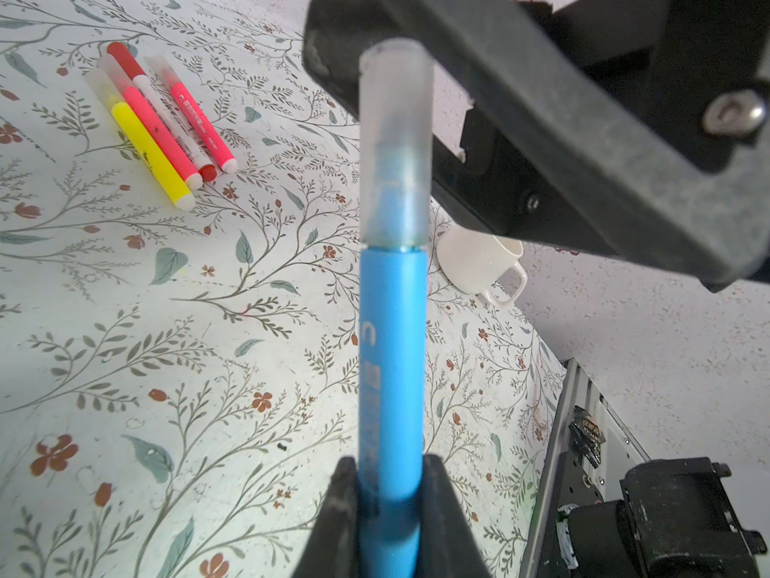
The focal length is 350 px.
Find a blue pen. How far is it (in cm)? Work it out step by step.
Position in the image: (388, 335)
Endpoints: (360, 314), (425, 314)
Span in the image = 425 - 360 = 65 px
True span ≈ 1.2 cm
Distance = focal length * true span / span in the image = 350 * 1.2 / 65 = 6.5 cm
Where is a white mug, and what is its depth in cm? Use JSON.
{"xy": [475, 255], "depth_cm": 45.7}
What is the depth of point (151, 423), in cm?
20.0
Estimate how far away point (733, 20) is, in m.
0.060
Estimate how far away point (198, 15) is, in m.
0.447
